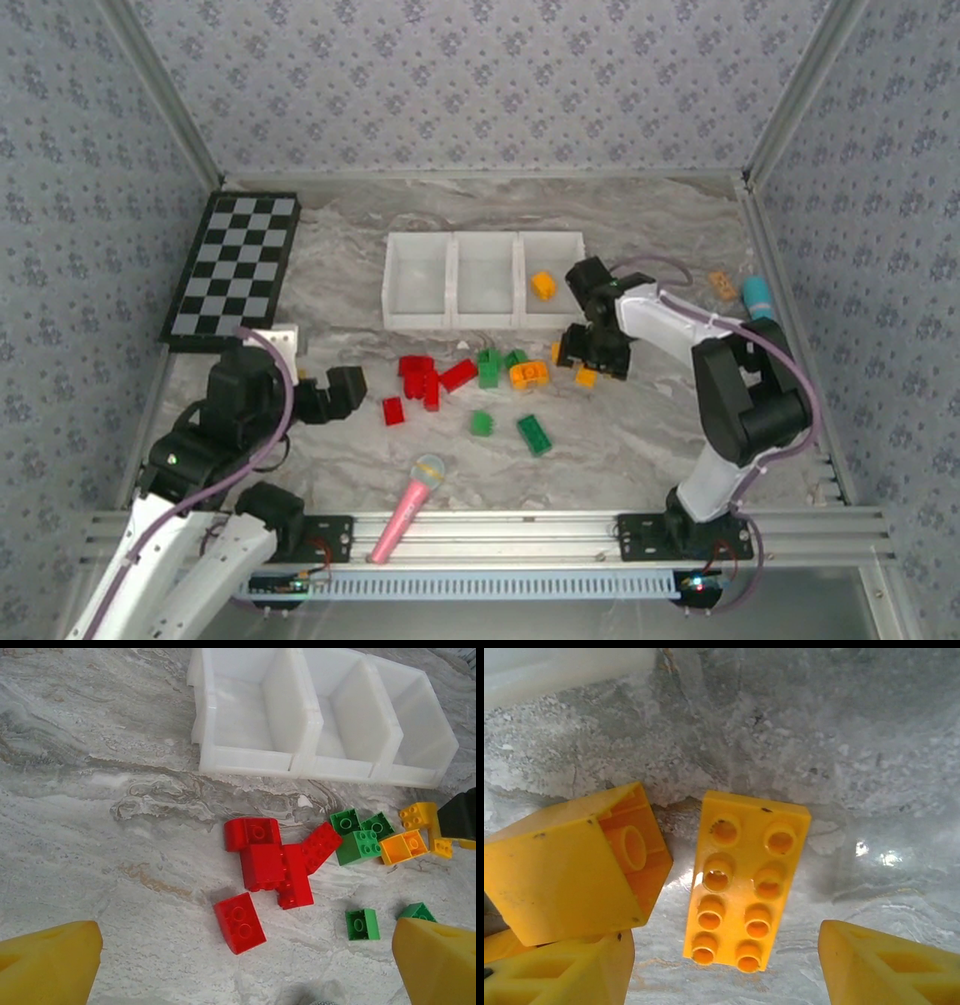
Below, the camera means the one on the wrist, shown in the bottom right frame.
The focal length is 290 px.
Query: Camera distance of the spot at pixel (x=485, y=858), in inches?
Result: 2.8 in
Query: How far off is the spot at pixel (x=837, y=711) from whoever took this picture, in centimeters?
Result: 8.0 cm
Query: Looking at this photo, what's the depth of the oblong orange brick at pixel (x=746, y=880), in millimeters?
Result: 92 mm
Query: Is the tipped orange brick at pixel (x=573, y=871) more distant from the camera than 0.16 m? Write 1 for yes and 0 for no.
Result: 0
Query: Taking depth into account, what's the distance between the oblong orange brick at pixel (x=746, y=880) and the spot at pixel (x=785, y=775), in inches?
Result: 1.4 in
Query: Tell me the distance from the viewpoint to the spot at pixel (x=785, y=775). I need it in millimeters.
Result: 88 mm
